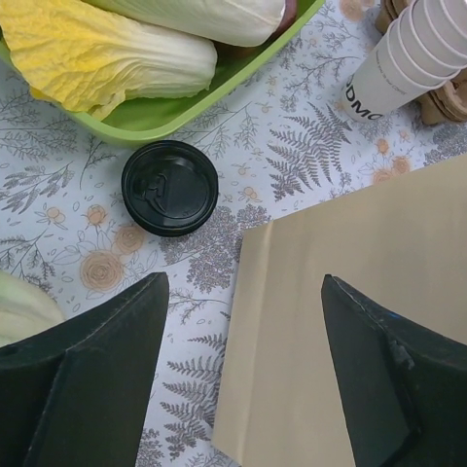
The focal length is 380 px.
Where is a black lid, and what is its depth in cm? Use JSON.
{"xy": [170, 182], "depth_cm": 37.7}
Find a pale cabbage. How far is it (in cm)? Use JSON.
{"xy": [88, 58], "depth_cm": 29.1}
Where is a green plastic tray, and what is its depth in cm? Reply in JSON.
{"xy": [140, 122], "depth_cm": 40.5}
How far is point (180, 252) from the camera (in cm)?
39.7
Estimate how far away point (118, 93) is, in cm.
33.7
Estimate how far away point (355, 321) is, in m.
0.105
